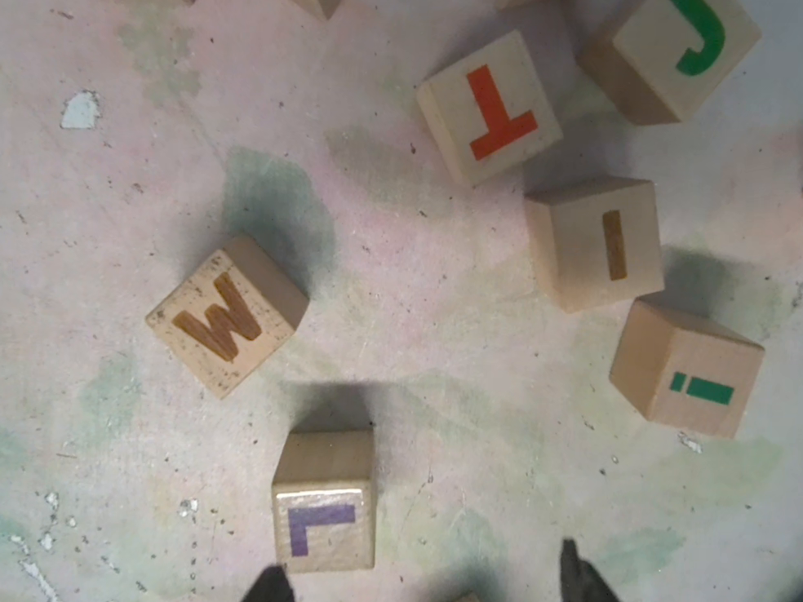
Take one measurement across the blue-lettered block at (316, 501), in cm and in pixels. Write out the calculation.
Actual size ≈ 3.0 cm
Opposite edges: (273, 503), (375, 500)
Apparent size = √((375 − 273)² + (503 − 500)²) = 102 px
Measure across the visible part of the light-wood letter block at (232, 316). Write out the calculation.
Actual size ≈ 2.9 cm
Opposite edges: (192, 274), (270, 356)
Apparent size = √((270 − 192)² + (356 − 274)²) = 113 px
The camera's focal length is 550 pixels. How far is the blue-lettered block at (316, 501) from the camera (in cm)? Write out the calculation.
Distance from the camera = focal length × actual size / apparent size = 550 × 3.0 / 102 = 16.2 cm
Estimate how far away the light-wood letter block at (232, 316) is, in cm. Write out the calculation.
Distance from the camera = focal length × actual size / apparent size = 550 × 2.9 / 113 = 14.1 cm
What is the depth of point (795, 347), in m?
0.20
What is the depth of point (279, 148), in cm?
17.2
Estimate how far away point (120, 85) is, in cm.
16.5
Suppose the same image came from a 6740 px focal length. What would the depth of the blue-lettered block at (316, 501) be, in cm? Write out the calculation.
Distance from the camera = focal length × actual size / apparent size = 6740 × 3.0 / 102 = 198.2 cm
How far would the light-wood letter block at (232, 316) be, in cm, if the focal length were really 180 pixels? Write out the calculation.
Distance from the camera = focal length × actual size / apparent size = 180 × 2.9 / 113 = 4.6 cm
